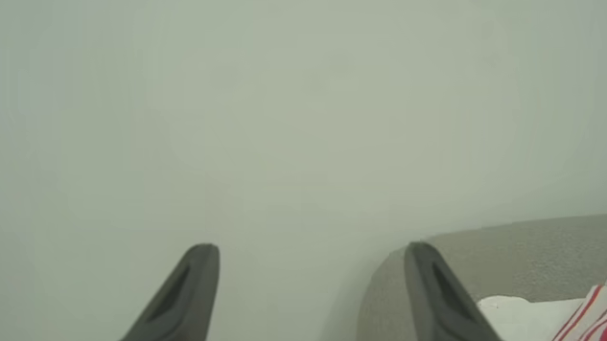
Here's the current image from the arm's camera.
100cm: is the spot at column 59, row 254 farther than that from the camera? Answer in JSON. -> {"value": false}
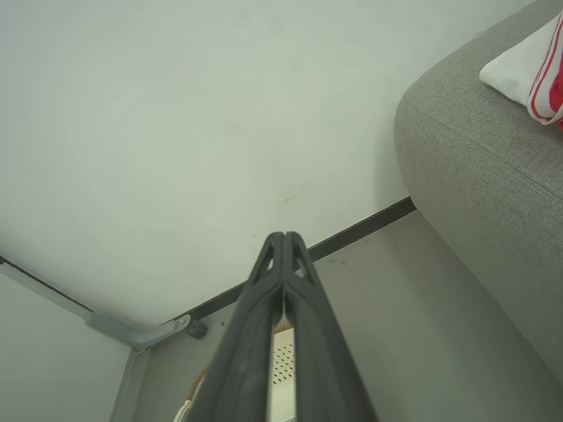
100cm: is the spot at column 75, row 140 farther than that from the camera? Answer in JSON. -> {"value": false}
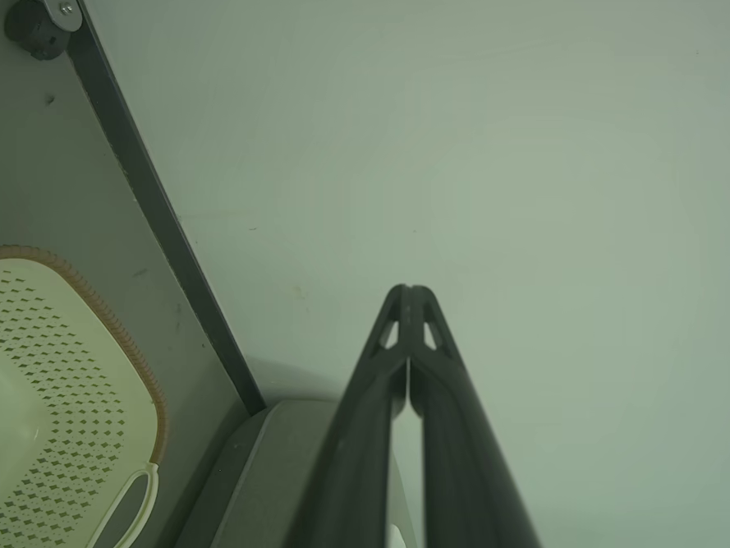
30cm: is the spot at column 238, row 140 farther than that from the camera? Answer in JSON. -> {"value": true}
